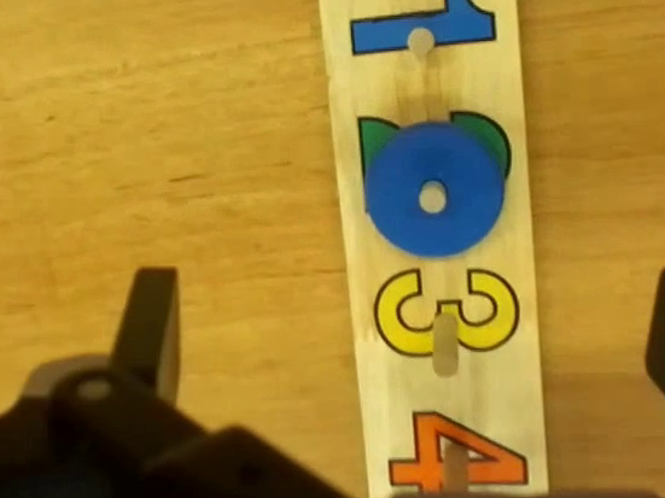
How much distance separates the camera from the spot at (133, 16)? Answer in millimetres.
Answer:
268 millimetres
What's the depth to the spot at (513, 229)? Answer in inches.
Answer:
10.4 inches
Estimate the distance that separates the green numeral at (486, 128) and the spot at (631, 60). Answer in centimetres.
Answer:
4.4 centimetres
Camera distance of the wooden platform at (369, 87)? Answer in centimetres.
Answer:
25.9 centimetres
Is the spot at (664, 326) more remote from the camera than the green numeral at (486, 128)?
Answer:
no
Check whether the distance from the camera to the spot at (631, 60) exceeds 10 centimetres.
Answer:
yes
